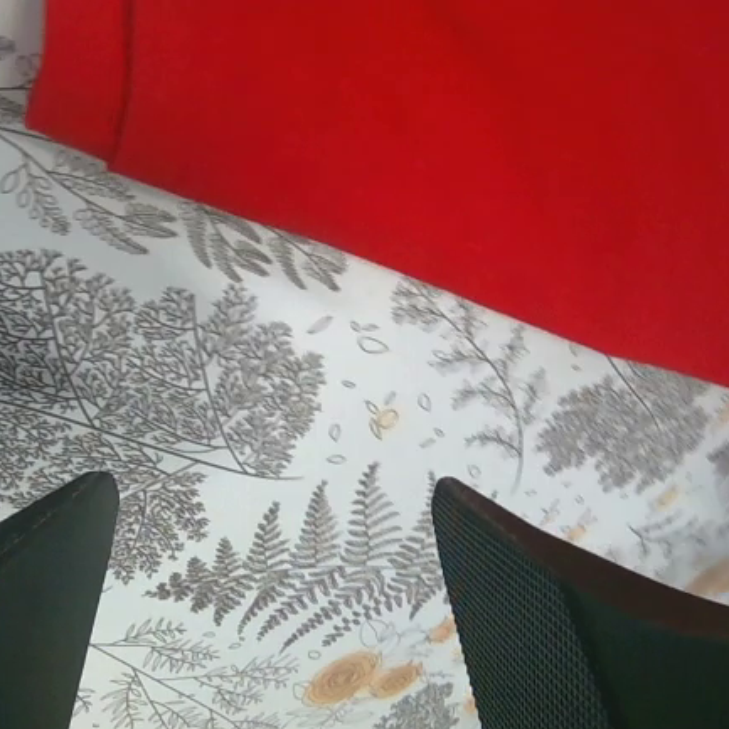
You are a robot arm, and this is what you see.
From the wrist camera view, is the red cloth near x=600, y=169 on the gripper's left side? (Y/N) N
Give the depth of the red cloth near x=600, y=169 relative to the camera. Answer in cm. 18.8 cm
